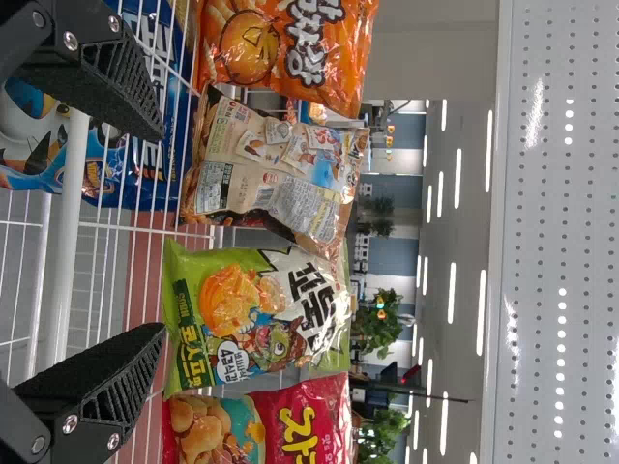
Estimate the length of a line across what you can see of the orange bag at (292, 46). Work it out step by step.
Real size ≈ 19.9 cm
Endpoints: (200, 30), (366, 59)
Size in pixels = √((366 - 200)² + (59 - 30)²) = 169 px
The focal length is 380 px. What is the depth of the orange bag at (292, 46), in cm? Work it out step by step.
Depth = focal length · real size / size in pixels = 380 · 19.9 / 169 = 44.7 cm
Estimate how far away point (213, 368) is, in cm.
37.9
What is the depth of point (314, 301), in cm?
44.4
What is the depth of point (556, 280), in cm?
42.9
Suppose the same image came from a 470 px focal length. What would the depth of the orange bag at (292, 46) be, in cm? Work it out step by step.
Depth = focal length · real size / size in pixels = 470 · 19.9 / 169 = 55.3 cm
